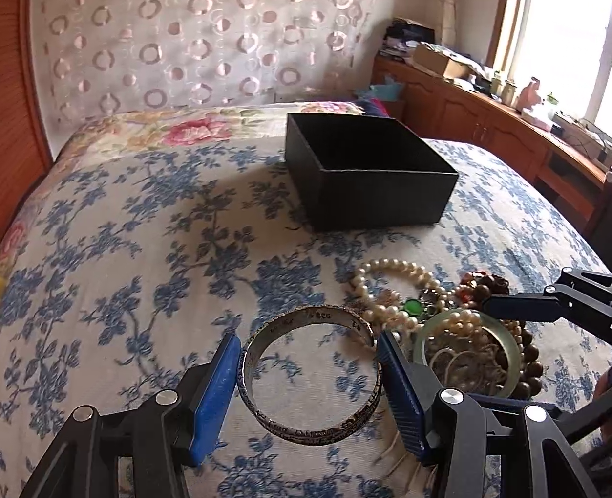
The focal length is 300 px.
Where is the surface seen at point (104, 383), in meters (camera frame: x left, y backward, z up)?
(0.117, -0.132, -0.075)

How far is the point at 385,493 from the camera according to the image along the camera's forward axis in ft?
0.352

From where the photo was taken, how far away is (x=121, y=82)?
147.3 centimetres

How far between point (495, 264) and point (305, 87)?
2.088 meters

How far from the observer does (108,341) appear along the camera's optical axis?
0.151m

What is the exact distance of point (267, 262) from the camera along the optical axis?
0.700ft

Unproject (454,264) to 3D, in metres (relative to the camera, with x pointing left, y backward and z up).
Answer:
(-0.125, -0.232, -0.012)

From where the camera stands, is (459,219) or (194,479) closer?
(194,479)

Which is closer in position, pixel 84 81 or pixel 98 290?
pixel 98 290

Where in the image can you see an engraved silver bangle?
[310, 378]

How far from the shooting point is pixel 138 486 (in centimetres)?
4.0

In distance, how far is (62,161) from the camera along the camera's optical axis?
2.606ft

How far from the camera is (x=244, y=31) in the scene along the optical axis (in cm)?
156.0

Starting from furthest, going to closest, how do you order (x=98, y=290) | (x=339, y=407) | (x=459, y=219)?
(x=459, y=219) > (x=98, y=290) > (x=339, y=407)

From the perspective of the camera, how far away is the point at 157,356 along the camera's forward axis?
0.495 ft

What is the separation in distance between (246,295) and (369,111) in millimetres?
1405

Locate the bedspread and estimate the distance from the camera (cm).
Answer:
[115,248], 20.8 cm

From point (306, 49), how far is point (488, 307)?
2137 mm

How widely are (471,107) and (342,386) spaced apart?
1675mm
